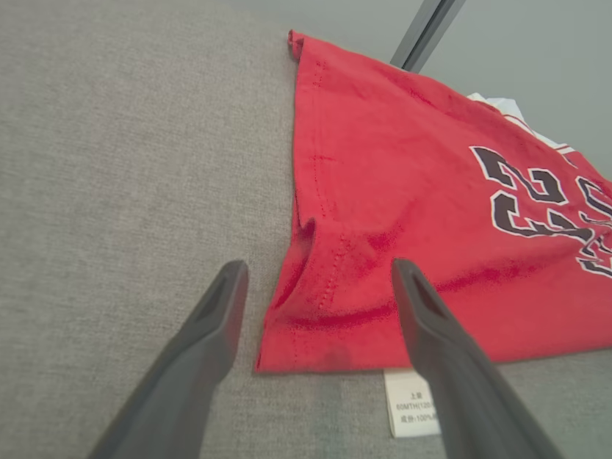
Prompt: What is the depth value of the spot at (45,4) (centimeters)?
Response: About 21 cm.

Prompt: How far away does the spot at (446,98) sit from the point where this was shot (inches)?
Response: About 12 in.

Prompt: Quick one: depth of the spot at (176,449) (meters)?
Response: About 0.06 m.

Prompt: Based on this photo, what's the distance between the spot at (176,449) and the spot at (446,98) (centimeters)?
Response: About 32 cm.

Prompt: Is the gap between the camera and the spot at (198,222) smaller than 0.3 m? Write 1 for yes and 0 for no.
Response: 1

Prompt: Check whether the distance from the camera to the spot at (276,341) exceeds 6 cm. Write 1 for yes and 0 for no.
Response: 1

